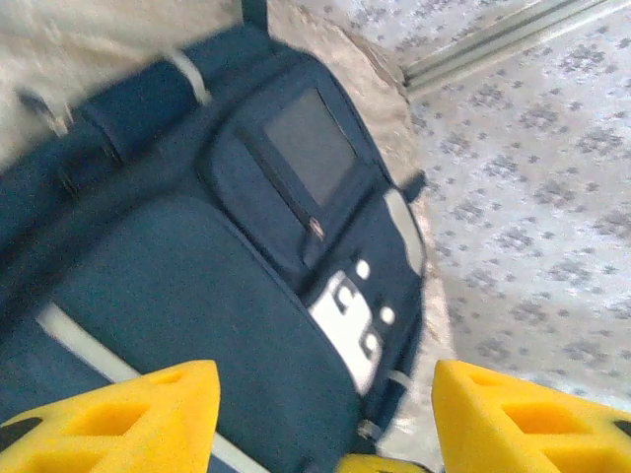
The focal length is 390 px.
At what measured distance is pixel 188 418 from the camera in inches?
2.96

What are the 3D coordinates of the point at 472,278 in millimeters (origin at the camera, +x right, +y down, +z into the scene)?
(267, 70, 645)

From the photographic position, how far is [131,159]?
0.711 ft

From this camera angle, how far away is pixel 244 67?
0.294 m

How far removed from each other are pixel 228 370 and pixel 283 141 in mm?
170

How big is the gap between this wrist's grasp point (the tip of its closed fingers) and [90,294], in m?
0.142

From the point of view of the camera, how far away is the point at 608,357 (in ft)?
1.743

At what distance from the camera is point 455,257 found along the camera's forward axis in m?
0.662

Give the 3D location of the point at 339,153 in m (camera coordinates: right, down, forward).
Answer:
(0.024, -0.076, 0.352)

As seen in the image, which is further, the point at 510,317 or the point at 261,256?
the point at 510,317

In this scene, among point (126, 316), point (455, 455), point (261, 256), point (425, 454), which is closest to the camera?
point (455, 455)

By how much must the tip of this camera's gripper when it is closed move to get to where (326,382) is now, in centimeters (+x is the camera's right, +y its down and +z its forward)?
(0.8, 7.5, 19.5)

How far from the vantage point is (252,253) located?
10.00 inches

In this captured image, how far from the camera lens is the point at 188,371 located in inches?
3.23

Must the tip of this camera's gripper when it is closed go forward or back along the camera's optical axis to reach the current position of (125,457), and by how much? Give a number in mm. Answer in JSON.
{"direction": "back", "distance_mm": 38}

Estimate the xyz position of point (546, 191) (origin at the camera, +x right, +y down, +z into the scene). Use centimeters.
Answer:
(34.2, -6.6, 56.2)

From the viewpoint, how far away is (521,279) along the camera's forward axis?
59.5cm

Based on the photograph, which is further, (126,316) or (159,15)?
(159,15)

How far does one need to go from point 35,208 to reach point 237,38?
201mm

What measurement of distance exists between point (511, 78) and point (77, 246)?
0.619 metres

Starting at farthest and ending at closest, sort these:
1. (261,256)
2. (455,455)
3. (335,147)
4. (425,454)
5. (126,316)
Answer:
(425,454) > (335,147) > (261,256) > (126,316) > (455,455)

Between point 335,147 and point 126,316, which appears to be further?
point 335,147

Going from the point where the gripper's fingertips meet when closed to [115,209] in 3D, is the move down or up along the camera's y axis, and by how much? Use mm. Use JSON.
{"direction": "up", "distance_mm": 49}

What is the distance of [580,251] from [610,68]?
0.802 ft

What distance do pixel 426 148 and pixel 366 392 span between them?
476 mm

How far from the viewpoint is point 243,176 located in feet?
0.860

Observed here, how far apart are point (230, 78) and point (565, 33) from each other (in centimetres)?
50.5
